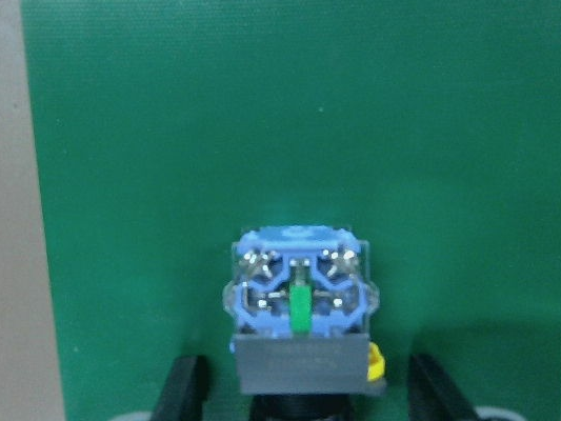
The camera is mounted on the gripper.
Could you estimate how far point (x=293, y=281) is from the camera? 0.125 meters
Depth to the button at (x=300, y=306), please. 0.122 meters
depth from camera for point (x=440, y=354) 0.143 meters
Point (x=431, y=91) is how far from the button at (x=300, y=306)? 0.067 meters
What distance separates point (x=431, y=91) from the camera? 0.131 meters
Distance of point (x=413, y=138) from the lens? 0.133 meters
